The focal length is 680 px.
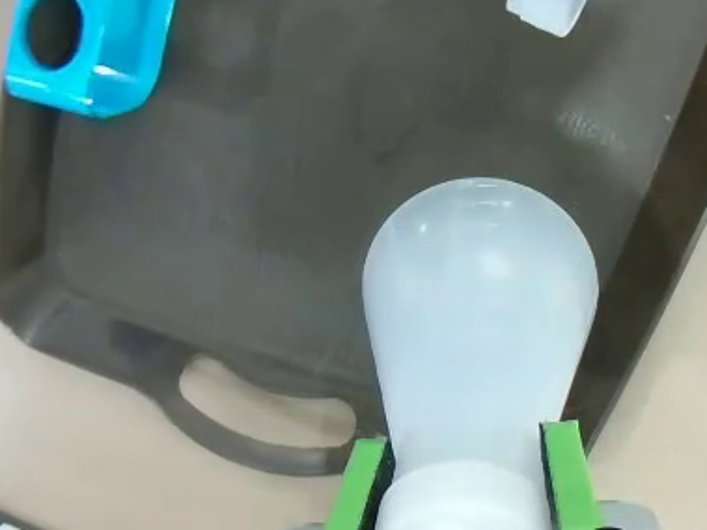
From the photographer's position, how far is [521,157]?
263 mm

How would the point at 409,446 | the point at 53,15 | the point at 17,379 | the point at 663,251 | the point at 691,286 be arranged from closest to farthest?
the point at 409,446
the point at 53,15
the point at 663,251
the point at 691,286
the point at 17,379

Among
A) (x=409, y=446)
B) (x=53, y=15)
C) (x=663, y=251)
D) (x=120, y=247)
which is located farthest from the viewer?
(x=120, y=247)

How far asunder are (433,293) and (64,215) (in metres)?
0.200

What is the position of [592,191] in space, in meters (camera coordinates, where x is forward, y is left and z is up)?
(0.264, -0.097, 0.031)

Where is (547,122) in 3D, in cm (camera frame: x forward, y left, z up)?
(25.6, -7.6, 5.7)

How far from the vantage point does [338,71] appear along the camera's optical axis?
26.0 centimetres

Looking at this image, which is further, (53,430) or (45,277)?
(53,430)

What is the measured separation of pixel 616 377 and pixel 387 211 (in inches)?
4.68

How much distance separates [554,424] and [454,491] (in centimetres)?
3.2

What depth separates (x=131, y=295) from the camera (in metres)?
0.311

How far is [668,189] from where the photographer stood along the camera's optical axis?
0.823ft

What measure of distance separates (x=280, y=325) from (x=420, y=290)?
131mm

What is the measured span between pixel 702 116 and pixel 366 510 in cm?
20.3

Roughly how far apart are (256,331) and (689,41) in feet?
0.737

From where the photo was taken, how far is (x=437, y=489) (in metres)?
0.119

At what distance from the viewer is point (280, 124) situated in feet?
0.891

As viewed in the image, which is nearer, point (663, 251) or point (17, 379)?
point (663, 251)

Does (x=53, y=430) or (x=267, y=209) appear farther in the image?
(x=53, y=430)

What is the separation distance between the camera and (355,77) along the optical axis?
26.0 centimetres

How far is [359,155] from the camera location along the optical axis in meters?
0.272

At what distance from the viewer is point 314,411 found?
323 millimetres

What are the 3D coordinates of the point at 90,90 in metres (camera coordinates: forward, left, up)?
(0.222, 0.093, 0.061)
